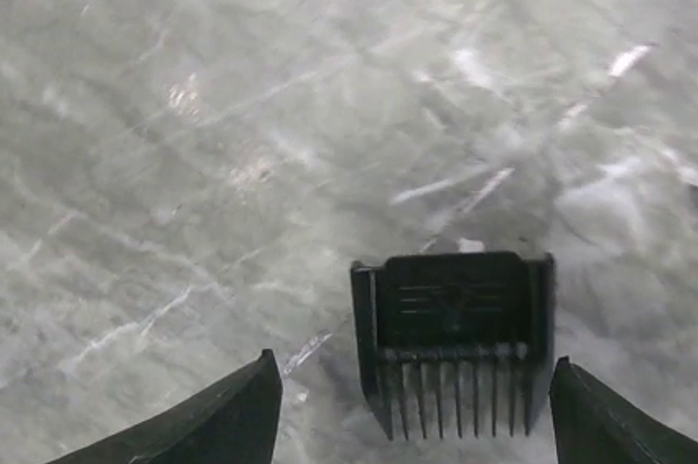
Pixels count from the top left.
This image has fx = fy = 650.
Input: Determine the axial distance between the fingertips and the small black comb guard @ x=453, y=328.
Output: Around 1.5 cm forward.
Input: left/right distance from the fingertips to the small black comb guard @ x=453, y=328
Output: Approximately 1.0 cm to the right.
